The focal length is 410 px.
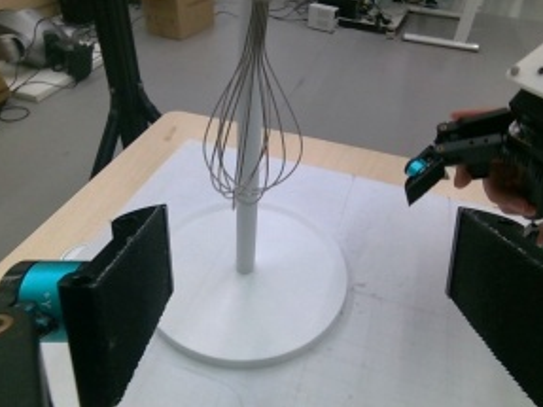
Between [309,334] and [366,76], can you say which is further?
[366,76]

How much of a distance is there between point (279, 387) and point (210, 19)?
278.9 centimetres

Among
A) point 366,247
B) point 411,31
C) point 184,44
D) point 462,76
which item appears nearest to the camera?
point 366,247

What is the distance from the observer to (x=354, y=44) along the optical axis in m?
2.603

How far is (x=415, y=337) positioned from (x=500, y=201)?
0.143m

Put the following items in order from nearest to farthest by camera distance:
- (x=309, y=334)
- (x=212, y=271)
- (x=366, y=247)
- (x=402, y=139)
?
(x=309, y=334) < (x=212, y=271) < (x=366, y=247) < (x=402, y=139)

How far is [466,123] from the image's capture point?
0.329 metres

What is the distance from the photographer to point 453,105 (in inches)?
80.44

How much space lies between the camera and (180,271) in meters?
0.407

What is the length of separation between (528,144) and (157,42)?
101.15 inches

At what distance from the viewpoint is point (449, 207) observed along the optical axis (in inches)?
20.52

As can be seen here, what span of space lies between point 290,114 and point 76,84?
3.618 ft

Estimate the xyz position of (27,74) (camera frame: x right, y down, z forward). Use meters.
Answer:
(-1.200, -0.632, 2.017)

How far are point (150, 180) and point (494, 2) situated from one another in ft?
12.727

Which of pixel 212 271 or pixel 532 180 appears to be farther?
pixel 212 271

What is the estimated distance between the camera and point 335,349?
363 mm

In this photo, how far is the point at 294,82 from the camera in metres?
2.154

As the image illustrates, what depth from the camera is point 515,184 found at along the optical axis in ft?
1.092

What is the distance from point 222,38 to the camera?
8.556 feet

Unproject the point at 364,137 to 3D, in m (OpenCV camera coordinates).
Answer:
(0.400, -0.285, 1.778)

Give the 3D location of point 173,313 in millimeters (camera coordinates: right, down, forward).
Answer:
(-89, 100, 370)

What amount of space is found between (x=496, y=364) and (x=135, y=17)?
303.5cm

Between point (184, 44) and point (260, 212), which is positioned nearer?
point (260, 212)
